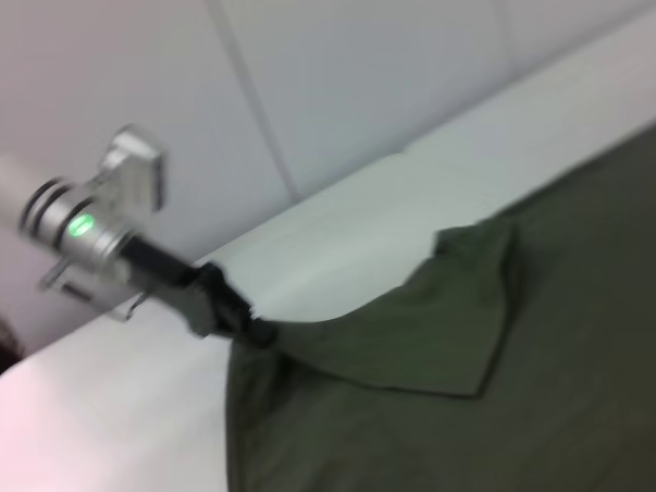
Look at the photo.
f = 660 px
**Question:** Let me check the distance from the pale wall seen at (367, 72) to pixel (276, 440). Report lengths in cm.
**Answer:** 57.9 cm

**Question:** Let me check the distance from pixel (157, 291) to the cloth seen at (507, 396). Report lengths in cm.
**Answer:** 29.1 cm

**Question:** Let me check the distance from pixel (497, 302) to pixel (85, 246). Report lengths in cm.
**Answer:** 33.1 cm

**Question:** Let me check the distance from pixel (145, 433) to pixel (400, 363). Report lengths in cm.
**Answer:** 24.1 cm

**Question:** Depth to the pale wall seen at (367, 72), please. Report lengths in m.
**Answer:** 0.919 m

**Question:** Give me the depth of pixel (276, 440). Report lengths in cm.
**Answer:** 49.9 cm

